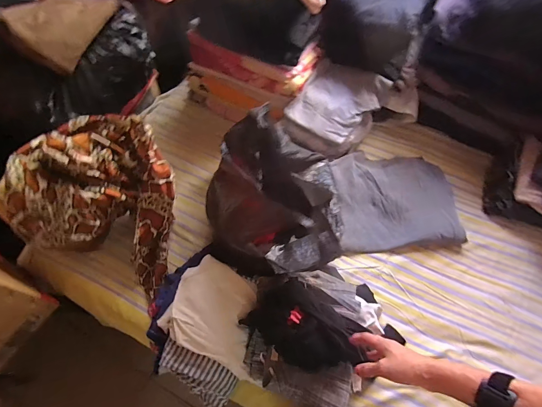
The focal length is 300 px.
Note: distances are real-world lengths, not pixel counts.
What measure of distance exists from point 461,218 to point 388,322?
16.63 inches

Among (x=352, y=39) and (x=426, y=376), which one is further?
(x=352, y=39)

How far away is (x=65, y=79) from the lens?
2.652 feet

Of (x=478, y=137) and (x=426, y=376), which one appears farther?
(x=478, y=137)

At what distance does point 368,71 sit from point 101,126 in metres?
0.83

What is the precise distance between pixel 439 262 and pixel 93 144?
99.4cm

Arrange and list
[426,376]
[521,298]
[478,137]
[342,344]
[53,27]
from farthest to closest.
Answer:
[478,137] → [521,298] → [53,27] → [342,344] → [426,376]

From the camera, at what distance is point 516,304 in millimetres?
852

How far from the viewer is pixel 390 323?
0.81 metres

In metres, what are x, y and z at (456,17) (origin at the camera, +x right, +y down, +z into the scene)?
(0.524, -0.526, 0.923)

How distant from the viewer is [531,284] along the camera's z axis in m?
0.89

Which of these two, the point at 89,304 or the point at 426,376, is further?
the point at 89,304

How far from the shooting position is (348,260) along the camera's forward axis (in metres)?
0.89

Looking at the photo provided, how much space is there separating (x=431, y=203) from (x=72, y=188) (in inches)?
38.95

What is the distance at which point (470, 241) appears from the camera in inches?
36.37

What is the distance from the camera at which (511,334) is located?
816mm

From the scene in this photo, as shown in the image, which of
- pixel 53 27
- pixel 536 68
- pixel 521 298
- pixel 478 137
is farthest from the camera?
pixel 478 137

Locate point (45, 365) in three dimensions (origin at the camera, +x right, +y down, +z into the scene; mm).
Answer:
(-927, 661, 1125)

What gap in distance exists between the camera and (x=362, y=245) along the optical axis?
2.957 ft

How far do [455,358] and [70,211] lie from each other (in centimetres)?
101.2

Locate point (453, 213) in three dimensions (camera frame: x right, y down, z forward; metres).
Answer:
(0.539, 0.032, 0.938)

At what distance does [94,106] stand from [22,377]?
1077mm

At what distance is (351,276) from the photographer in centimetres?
86.8
